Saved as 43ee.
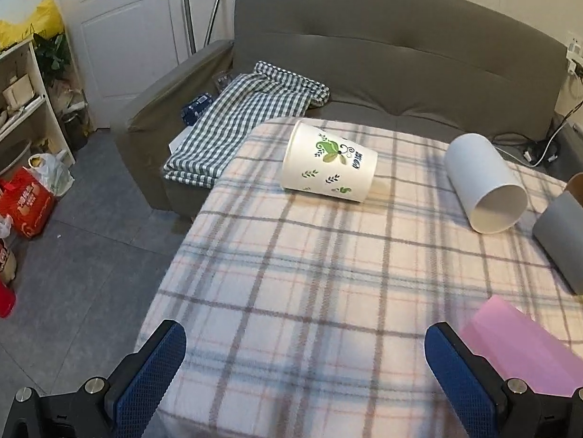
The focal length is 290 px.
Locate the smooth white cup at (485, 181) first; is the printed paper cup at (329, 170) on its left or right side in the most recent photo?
left
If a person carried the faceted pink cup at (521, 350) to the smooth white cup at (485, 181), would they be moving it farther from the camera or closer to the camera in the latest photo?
farther
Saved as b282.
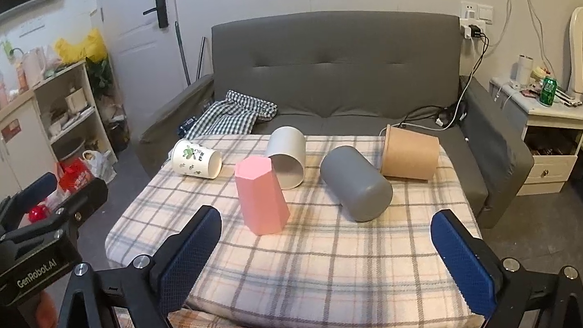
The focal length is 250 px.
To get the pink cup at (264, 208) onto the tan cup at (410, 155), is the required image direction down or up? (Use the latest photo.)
up
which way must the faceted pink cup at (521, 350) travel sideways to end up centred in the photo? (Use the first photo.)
left
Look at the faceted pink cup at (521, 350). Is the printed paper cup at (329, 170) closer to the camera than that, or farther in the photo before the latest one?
farther
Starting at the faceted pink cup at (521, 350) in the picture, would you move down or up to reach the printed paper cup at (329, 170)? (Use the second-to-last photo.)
up
